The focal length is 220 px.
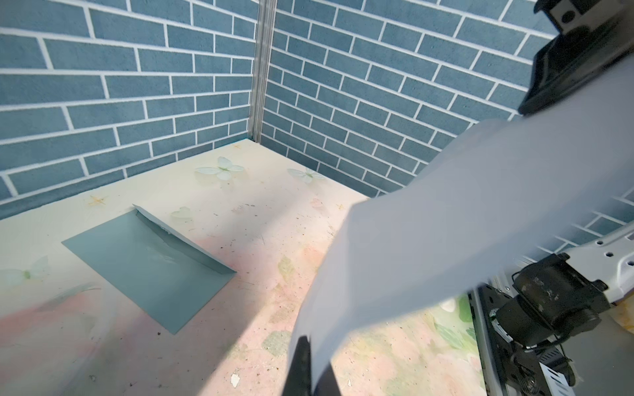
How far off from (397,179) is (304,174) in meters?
0.283

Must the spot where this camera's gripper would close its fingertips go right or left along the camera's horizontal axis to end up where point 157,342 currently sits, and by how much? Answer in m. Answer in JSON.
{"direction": "left", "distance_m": 0.175}

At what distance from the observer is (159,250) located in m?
0.348

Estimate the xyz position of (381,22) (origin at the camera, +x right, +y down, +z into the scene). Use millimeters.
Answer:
(174, -430, 527)

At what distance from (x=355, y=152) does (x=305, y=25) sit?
0.347 metres

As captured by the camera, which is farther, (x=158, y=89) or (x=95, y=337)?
(x=158, y=89)

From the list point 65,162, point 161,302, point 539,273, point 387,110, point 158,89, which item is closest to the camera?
point 161,302

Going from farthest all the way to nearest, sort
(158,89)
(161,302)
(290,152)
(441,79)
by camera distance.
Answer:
(290,152)
(441,79)
(158,89)
(161,302)

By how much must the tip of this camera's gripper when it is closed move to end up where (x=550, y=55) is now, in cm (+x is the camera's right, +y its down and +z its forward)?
(14.0, -13.7, 3.4)

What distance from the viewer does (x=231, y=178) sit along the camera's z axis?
55.1cm

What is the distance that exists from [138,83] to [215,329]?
44.8cm

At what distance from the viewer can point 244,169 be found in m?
0.599

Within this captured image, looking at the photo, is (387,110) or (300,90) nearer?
(387,110)

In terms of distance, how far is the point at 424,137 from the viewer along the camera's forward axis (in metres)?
0.595

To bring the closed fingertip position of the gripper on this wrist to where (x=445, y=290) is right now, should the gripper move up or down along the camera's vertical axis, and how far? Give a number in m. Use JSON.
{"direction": "up", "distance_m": 0.029}

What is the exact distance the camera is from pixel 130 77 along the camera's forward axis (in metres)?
0.409

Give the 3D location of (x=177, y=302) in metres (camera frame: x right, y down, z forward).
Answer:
(-0.175, 0.107, 0.298)

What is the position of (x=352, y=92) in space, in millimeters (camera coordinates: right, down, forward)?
(122, -323, 621)

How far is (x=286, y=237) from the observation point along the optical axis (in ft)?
1.453

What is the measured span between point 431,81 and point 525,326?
0.508 meters

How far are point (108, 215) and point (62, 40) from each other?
24.2 cm

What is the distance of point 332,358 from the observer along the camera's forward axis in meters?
0.294

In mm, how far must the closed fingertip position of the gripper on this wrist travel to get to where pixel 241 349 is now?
223

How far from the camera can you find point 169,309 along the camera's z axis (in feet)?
0.946

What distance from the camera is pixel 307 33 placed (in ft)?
1.984

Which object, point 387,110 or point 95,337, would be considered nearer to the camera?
point 95,337

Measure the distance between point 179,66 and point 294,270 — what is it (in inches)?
18.66
